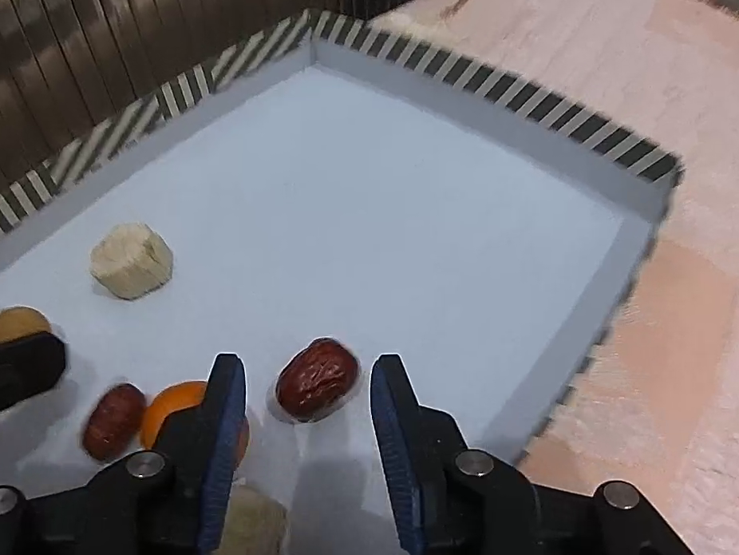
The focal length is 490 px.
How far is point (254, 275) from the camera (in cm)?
19.6
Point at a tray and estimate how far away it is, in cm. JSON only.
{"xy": [350, 181], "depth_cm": 22.2}
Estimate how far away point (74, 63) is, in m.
0.340
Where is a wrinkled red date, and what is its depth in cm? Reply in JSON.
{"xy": [319, 372], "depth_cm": 14.6}
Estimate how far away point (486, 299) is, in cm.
17.2
